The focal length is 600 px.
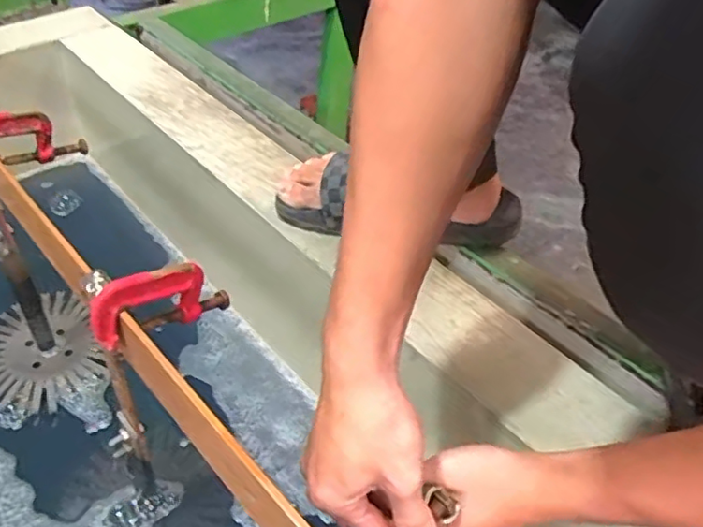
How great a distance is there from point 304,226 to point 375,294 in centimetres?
36.3

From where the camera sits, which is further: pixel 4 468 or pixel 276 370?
pixel 276 370

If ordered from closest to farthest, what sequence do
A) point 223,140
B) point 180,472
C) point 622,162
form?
point 622,162 → point 180,472 → point 223,140

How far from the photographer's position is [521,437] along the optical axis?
508 mm

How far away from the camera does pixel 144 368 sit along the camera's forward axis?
1.408ft

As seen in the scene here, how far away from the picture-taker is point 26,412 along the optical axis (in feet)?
2.333

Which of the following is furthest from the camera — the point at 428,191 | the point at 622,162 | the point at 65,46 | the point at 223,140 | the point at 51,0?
the point at 51,0

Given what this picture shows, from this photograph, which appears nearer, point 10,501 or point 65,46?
point 10,501

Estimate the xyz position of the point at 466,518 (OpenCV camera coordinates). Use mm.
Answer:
(72, 163, 393)

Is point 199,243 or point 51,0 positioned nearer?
point 199,243

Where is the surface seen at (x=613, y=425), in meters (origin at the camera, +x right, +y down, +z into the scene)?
(0.215, 0.135, 0.528)

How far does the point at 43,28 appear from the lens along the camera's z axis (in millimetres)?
966

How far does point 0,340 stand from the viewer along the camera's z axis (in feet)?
2.571

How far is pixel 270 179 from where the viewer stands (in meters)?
0.727

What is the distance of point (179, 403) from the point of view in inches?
16.04

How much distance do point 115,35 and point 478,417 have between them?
0.926 meters

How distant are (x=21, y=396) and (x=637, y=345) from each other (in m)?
0.708

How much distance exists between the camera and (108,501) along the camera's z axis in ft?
2.113

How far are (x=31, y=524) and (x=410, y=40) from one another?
633mm

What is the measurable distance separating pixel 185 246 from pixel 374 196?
0.578m

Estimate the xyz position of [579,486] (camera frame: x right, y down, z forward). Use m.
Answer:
(0.134, 0.133, 0.376)

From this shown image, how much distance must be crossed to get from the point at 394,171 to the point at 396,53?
5.4cm

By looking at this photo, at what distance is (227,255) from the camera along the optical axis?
0.849 meters
